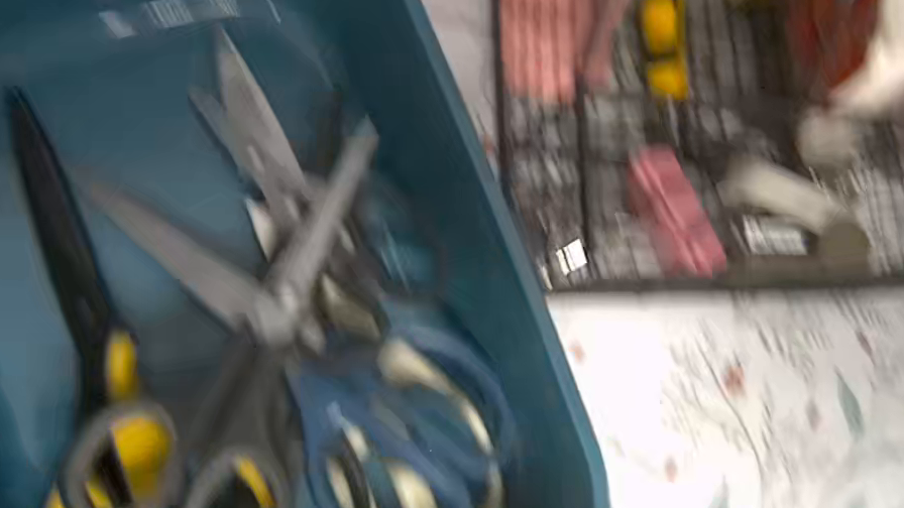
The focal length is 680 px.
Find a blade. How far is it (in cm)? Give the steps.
Pixel: (212, 279)
Edges: (84, 172), (251, 311)
Apparent size = sqrt((251 - 84)**2 + (311 - 172)**2) = 217 px
True size ~ 7.2 cm
Depth = focal length * true size / apparent size = 680 * 7.2 / 217 = 22.6 cm
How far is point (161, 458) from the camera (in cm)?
20.3
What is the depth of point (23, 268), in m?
0.22
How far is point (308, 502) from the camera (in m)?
0.23
